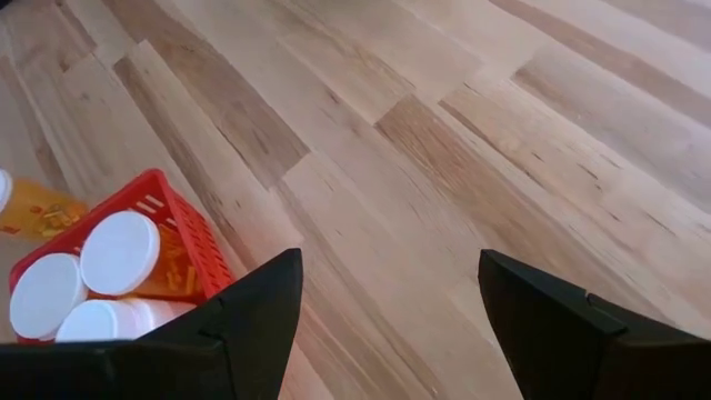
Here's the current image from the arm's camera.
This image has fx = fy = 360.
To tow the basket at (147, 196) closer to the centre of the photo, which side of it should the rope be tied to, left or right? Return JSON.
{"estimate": "right"}
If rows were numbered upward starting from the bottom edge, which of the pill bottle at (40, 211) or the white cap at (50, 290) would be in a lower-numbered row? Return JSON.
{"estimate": "the white cap"}
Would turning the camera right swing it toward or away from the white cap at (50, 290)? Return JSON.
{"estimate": "away from"}
